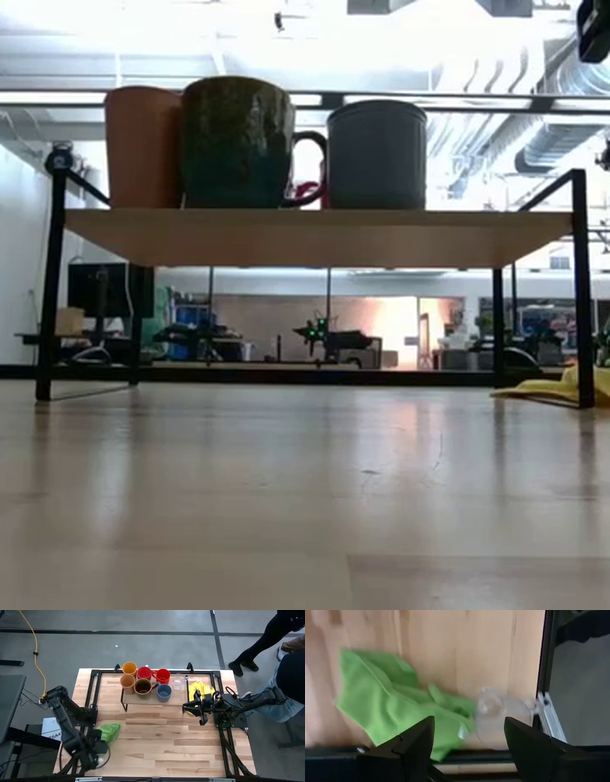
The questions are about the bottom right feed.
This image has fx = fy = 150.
1. Left or right: which way must the jaws travel to line up with the green cloth at [396, 700]?
left
2. How much more forward travel do the fingers need to be level with the green cloth at [396, 700] in cm?
11 centimetres
